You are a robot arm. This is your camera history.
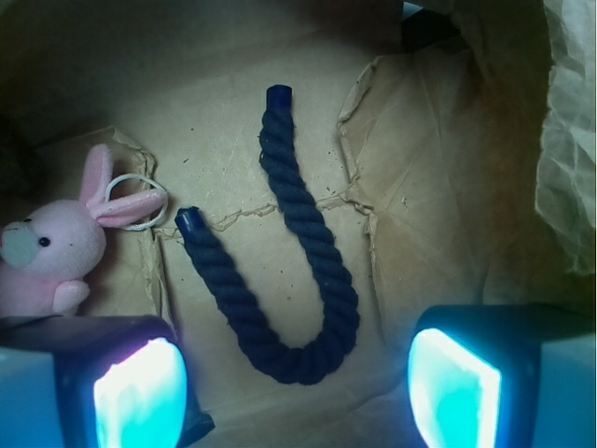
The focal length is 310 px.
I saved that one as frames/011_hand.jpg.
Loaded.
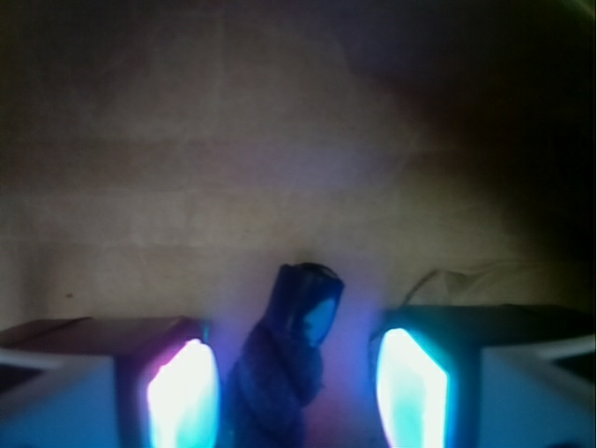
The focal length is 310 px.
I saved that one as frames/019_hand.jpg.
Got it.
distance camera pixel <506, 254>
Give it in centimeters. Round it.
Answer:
7
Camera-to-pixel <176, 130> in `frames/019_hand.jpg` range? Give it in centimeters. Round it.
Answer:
6
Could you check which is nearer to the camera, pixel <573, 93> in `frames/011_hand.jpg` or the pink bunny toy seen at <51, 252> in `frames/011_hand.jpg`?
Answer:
pixel <573, 93> in `frames/011_hand.jpg`
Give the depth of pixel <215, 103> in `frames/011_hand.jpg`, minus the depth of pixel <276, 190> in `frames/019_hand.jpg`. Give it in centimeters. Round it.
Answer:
9
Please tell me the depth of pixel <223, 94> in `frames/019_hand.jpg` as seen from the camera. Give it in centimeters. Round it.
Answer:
6
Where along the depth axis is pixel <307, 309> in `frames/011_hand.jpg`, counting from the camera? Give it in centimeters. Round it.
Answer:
16
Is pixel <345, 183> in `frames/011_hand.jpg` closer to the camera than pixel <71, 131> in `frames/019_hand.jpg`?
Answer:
Nope
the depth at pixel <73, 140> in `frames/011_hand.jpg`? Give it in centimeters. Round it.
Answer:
15
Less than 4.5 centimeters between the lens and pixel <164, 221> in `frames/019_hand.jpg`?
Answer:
Nope
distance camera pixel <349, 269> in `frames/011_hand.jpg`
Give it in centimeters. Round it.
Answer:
16
